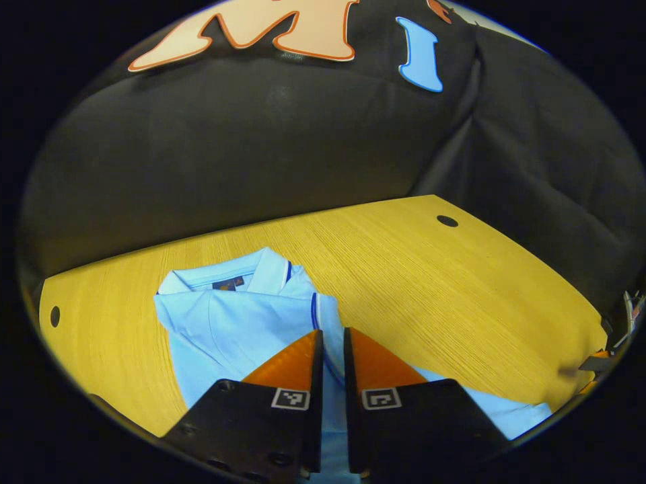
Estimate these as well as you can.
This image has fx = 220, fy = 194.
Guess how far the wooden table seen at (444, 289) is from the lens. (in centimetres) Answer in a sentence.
It's 27.8 centimeters away.
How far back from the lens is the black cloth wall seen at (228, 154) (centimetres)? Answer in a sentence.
It's 26.8 centimeters away.
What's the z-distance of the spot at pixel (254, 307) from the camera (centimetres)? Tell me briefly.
About 20.4 centimeters.
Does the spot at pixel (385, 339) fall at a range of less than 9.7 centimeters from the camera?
No.
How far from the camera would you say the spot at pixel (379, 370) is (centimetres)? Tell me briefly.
8.3 centimeters from the camera.
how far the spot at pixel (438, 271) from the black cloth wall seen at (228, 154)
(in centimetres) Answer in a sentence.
I'd say 38.3 centimeters.
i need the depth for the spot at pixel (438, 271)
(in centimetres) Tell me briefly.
Maybe 31.0 centimeters.
